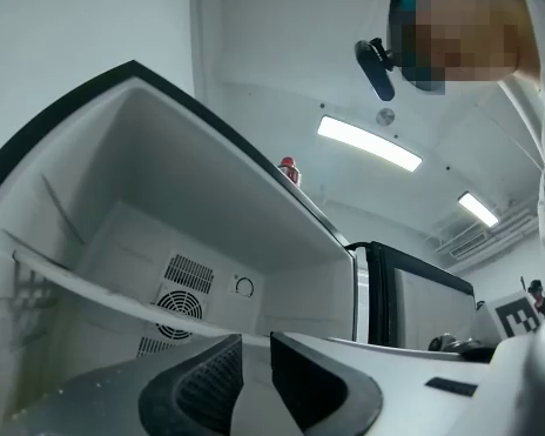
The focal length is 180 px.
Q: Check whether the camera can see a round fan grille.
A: yes
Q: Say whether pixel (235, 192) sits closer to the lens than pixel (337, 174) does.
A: yes
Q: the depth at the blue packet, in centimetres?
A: The camera can't see the blue packet from here.
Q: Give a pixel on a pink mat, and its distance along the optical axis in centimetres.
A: I can't see the pink mat here.
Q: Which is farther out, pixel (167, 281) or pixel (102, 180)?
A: Pixel (167, 281), it's more distant.
